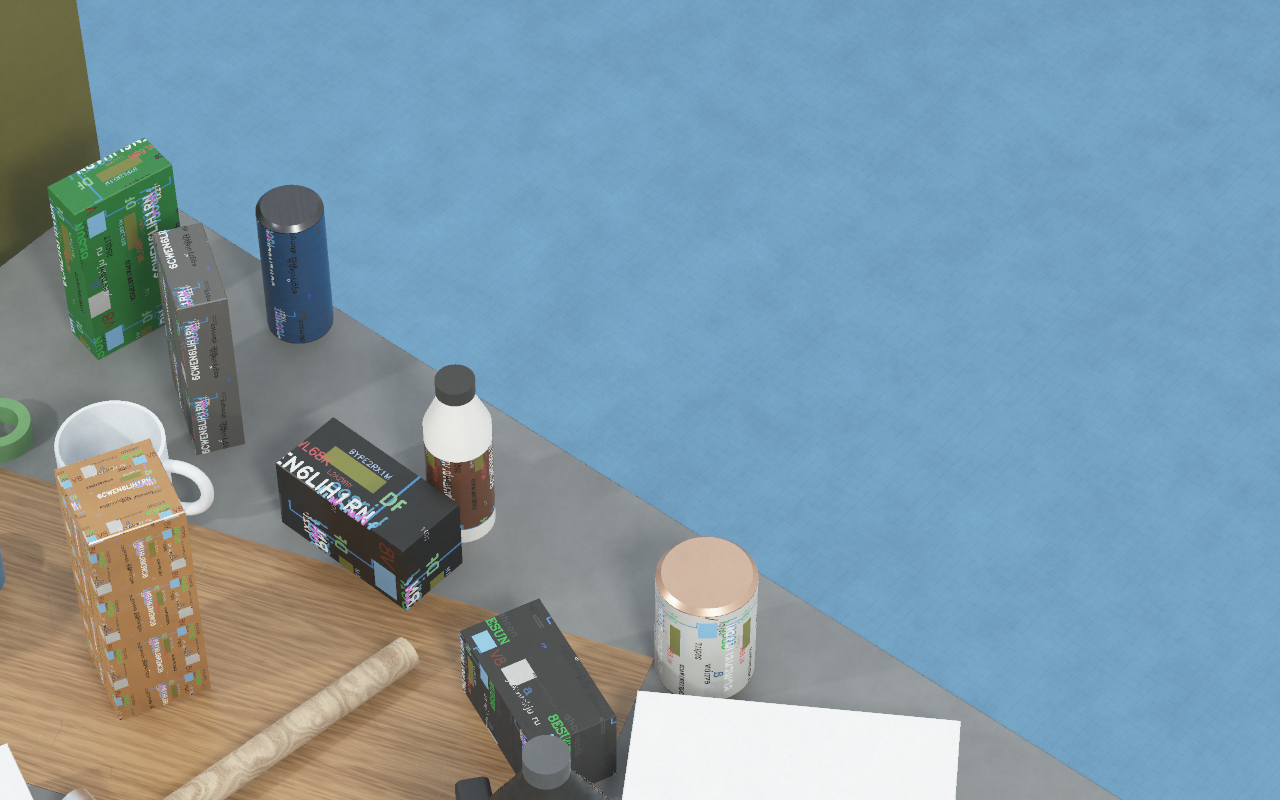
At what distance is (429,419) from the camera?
261.9 cm

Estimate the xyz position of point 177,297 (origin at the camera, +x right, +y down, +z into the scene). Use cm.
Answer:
(-34.4, -7.6, 263.7)

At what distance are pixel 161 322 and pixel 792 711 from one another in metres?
0.655

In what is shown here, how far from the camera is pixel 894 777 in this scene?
2.476 meters

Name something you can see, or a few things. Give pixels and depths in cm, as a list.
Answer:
- box (134, 577): 247.7 cm

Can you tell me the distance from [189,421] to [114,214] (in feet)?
0.556

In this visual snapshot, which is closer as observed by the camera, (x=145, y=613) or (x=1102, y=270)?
(x=145, y=613)

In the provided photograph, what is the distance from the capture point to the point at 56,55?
2874 mm

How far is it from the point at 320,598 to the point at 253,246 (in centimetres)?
142.4

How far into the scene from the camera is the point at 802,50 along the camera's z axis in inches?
167.37

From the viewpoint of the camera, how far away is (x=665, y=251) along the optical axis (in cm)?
402.8

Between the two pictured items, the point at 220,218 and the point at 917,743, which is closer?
the point at 917,743

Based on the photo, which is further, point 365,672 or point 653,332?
point 653,332

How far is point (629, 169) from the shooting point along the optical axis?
4116mm

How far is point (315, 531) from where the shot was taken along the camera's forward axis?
8.783 feet

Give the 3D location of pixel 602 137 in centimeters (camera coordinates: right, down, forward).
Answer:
(-4.4, -30.7, 415.1)

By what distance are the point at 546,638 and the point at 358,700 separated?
0.488 feet

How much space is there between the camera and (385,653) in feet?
8.508
